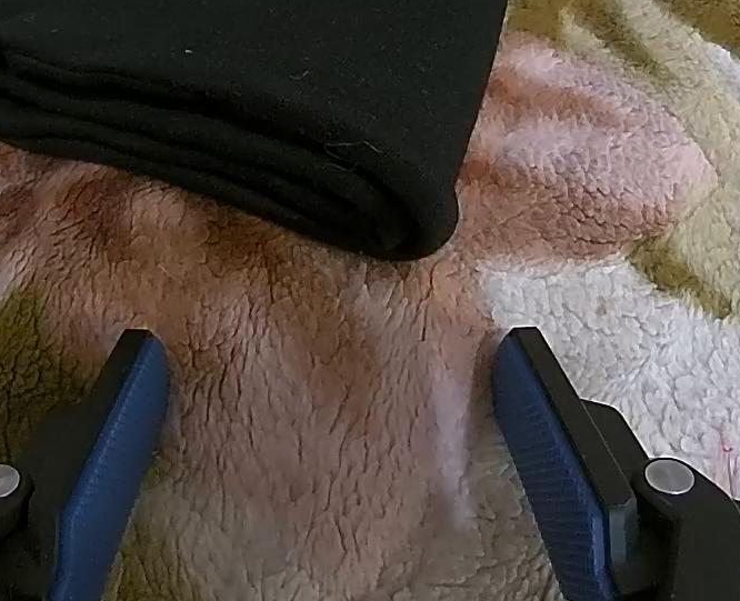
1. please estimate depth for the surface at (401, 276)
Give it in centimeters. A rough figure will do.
13 centimeters
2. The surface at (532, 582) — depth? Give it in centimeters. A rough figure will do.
10 centimeters
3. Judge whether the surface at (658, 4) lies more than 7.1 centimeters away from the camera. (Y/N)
Y
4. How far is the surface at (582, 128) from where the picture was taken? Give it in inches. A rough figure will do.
6 inches
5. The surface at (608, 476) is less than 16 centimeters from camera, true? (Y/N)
Y
